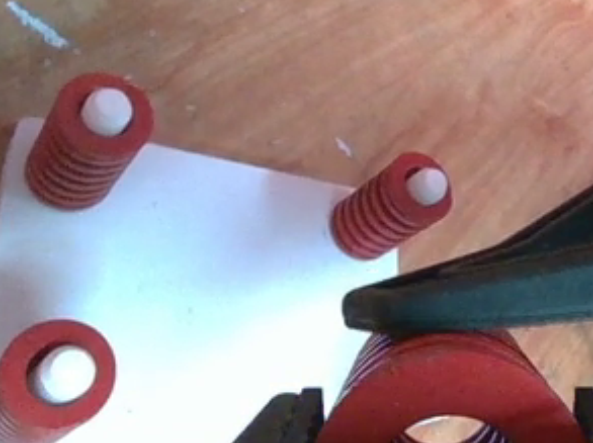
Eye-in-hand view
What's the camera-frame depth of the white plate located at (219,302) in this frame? 31.2 cm
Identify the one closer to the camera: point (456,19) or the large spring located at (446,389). The large spring located at (446,389)
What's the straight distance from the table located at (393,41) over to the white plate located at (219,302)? 18.3 cm
